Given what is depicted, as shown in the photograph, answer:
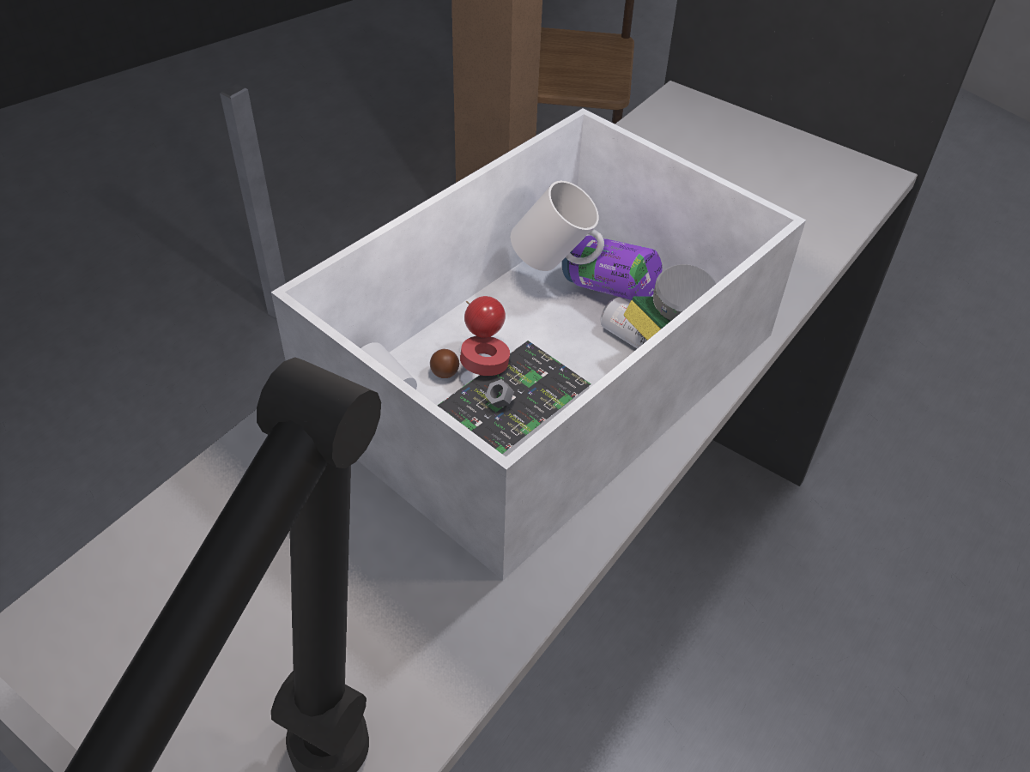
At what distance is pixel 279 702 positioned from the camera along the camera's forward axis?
3.122 feet

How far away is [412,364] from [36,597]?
57.4 cm

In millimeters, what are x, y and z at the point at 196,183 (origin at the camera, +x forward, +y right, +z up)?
(3300, -1079, 689)

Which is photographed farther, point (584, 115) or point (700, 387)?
point (584, 115)

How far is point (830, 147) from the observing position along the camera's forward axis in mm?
1851

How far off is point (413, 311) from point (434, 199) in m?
0.179

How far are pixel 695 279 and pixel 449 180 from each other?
6.998ft

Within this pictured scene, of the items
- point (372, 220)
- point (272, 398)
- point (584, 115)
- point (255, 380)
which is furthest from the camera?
point (372, 220)

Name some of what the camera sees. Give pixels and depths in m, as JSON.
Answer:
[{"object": "can", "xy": [680, 289], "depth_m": 1.335}]

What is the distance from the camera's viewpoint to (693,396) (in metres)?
1.369

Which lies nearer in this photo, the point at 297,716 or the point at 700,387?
the point at 297,716

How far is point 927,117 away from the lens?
1.723 meters

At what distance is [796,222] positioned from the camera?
1329 mm

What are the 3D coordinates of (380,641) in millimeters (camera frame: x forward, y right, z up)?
(1128, -156, -296)

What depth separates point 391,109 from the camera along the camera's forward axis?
11.958ft

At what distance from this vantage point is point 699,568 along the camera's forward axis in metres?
2.313

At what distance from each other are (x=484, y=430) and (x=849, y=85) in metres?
1.004

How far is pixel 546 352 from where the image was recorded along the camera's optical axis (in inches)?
57.19
